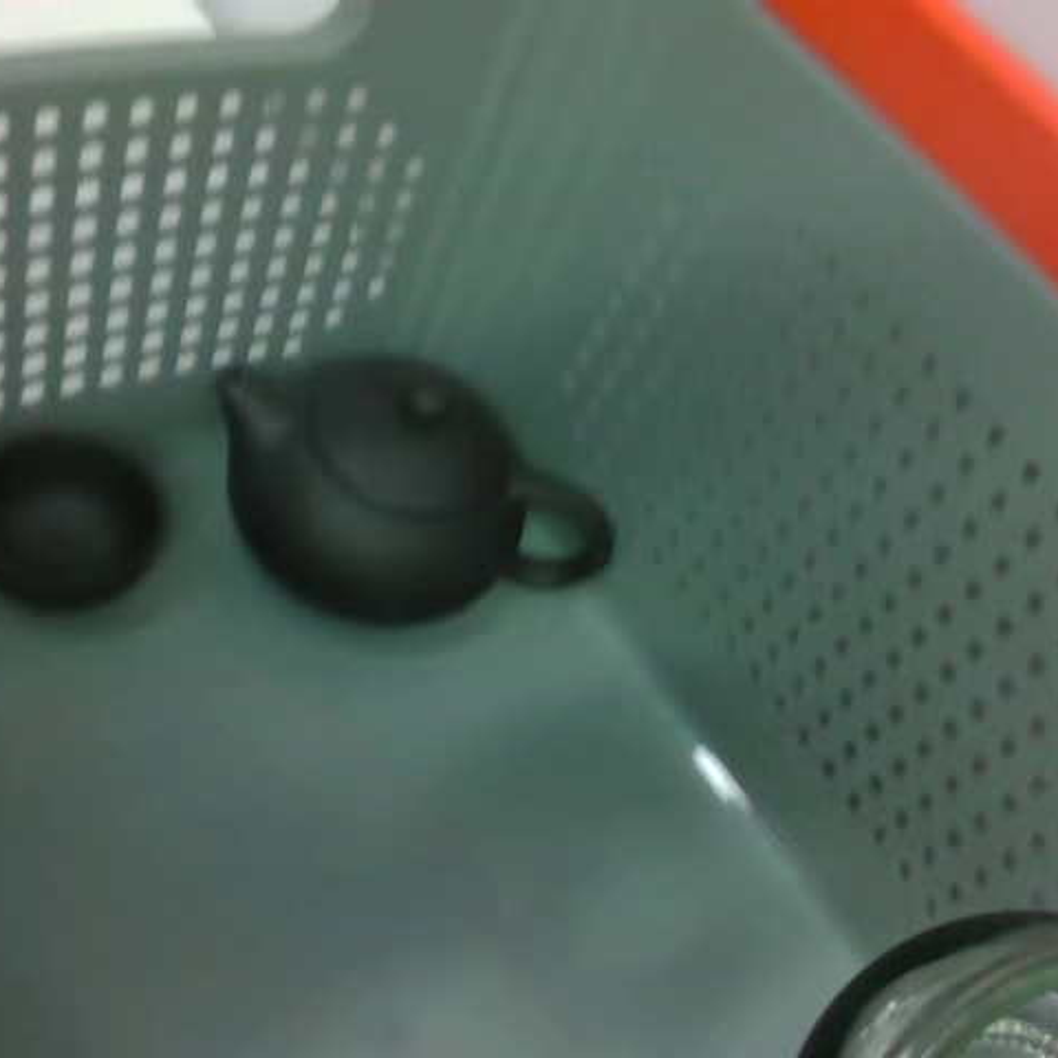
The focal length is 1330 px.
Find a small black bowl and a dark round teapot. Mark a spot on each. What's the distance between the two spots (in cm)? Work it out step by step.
Small black bowl: at (62, 512), depth ~ 33.5 cm
Dark round teapot: at (382, 490), depth ~ 32.5 cm
Gap in the image plane ~ 8.1 cm
Depth gap = 33.5 - 32.5 = 1.0 cm
Distance = sqrt(gap in the image plane**2 + depth gap**2) = sqrt(8.1**2 + 1.0**2) = 8.2 cm
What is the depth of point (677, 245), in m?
0.324
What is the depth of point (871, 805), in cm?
33.5
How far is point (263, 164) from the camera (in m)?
0.306
